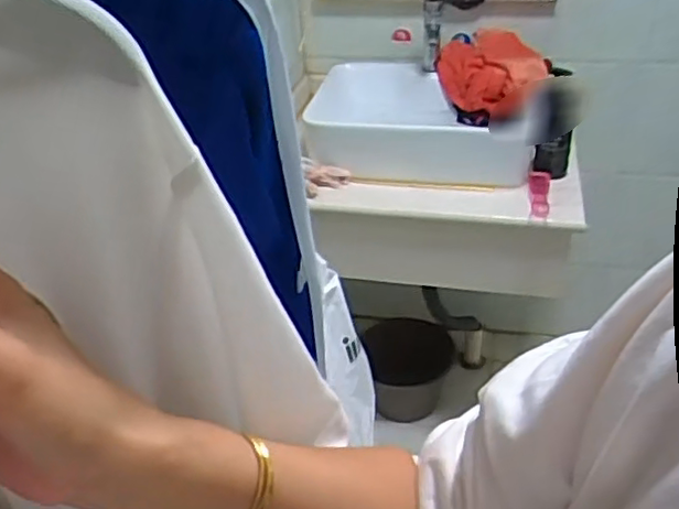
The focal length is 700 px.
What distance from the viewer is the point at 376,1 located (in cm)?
194.2

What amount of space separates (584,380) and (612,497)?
0.151ft

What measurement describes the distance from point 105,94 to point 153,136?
0.02 m

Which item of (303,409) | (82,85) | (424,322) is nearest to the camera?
(82,85)

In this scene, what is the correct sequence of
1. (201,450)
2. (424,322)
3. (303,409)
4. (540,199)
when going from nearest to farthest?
(201,450) → (303,409) → (540,199) → (424,322)

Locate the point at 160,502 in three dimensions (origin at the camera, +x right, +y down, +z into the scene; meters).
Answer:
(-0.070, 0.098, 0.276)

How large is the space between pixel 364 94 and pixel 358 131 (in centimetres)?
20.1

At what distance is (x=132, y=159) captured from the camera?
0.26 metres

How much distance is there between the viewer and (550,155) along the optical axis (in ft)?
4.95

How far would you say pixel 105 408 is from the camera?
9.91 inches

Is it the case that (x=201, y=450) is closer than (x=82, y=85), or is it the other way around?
(x=82, y=85)

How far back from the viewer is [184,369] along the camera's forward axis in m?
0.32

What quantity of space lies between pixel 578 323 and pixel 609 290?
0.461 feet

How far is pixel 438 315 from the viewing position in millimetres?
2076

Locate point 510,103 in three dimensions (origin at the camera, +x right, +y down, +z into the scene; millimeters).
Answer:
(403, -356, 1651)

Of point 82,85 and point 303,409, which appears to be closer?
point 82,85

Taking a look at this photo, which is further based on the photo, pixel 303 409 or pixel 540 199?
pixel 540 199

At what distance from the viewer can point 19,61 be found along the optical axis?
239 millimetres

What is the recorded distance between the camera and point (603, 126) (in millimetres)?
1785

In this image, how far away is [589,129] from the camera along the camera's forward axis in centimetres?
178.7

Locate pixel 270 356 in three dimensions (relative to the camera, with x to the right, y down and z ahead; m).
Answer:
(-0.033, 0.049, 0.334)

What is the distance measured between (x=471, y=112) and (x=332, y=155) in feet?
1.21

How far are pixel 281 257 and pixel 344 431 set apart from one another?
0.13 meters
